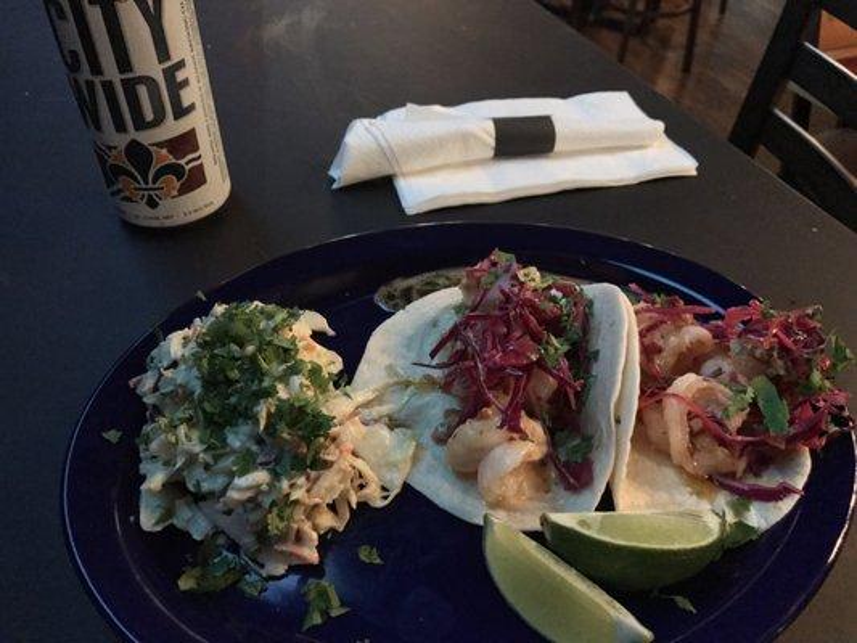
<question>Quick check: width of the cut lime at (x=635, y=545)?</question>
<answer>~26 mm</answer>
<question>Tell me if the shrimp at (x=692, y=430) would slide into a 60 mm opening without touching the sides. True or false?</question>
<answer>true</answer>
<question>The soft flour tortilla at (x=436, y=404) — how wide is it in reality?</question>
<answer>~116 mm</answer>
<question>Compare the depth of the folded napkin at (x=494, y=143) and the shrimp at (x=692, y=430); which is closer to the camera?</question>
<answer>the shrimp</answer>
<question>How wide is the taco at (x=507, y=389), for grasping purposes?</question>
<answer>~106 mm</answer>
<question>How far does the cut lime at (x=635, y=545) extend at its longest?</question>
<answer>~61 mm</answer>
